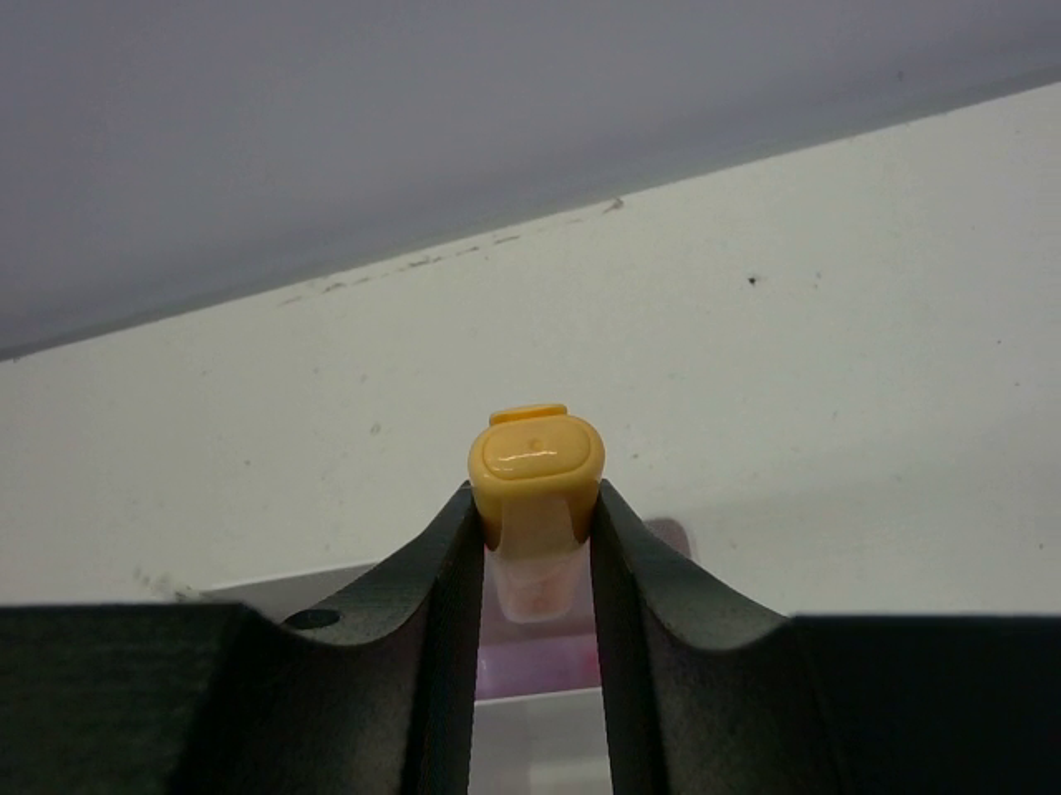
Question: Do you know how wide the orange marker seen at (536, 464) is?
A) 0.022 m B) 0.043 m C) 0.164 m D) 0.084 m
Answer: A) 0.022 m

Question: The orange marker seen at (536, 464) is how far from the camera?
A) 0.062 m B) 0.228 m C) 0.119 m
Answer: C) 0.119 m

